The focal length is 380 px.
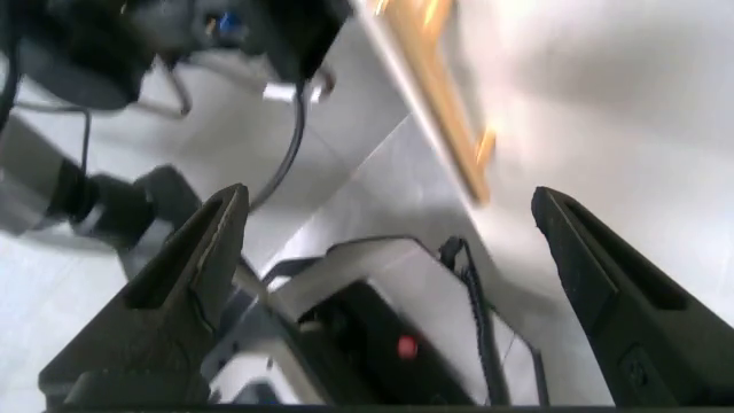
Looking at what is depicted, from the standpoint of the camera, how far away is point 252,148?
83.5cm

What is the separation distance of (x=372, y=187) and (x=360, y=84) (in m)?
0.243

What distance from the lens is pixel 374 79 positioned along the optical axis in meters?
0.814

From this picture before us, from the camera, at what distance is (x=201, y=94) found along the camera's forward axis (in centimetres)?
71.8

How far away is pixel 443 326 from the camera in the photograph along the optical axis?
72.8 centimetres

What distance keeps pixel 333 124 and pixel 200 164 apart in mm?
303

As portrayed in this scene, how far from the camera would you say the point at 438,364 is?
70.7 cm

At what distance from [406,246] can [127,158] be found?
0.581 m

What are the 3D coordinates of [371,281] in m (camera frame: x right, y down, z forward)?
(0.011, 0.163, 0.801)

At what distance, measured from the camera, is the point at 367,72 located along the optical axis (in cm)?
79.3

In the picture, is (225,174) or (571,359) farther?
(225,174)

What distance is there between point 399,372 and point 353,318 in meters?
0.134

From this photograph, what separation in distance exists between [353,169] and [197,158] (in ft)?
1.193

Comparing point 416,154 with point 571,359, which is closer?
point 571,359

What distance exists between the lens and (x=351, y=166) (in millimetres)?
950

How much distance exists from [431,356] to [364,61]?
1.969ft

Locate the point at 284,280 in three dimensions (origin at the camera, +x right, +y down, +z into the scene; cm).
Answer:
(-17.0, 15.9, 79.0)

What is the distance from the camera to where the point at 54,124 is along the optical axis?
0.629 m

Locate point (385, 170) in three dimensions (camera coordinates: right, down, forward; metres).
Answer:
(0.049, -0.083, 0.909)

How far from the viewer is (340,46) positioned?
2.356 ft
